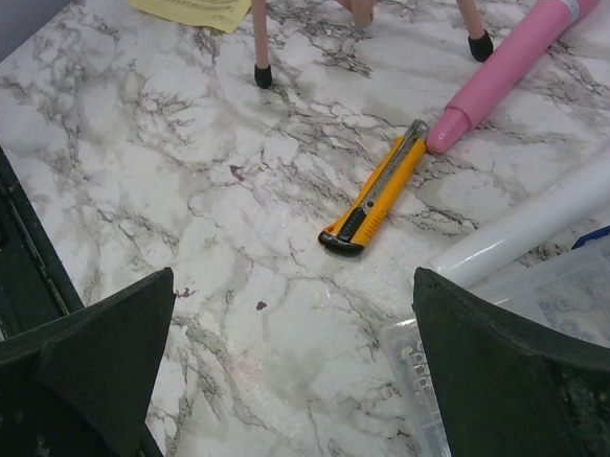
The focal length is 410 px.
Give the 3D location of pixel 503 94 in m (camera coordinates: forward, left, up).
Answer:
(0.352, -0.173, 0.116)

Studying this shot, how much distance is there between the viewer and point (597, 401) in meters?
0.054

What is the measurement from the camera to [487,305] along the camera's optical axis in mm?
105

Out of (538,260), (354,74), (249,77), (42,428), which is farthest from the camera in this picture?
(249,77)

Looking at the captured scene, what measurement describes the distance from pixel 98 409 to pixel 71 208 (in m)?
0.452

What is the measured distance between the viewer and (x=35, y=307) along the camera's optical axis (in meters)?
0.438

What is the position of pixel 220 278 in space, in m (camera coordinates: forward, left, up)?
(0.384, 0.079, -0.047)

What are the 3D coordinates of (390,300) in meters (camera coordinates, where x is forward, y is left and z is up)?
(0.329, -0.069, -0.058)

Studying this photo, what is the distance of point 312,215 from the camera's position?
0.381m

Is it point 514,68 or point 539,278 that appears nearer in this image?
point 539,278

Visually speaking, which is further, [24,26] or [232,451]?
[24,26]

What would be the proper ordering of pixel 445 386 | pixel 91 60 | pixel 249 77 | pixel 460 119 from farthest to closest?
pixel 91 60 → pixel 249 77 → pixel 460 119 → pixel 445 386

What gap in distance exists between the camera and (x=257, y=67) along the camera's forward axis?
0.440 metres

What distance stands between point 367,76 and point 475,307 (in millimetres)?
371

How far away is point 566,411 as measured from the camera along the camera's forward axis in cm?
6.0

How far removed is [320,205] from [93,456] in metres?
0.304

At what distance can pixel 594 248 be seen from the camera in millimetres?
260

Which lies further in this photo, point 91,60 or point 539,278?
point 91,60

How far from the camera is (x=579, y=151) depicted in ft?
1.082

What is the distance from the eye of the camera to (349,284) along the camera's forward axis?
0.344m

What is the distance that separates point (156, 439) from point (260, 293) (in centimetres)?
14.8

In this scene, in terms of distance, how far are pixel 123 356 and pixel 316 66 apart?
0.410 meters

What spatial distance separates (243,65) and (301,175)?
18.2 centimetres
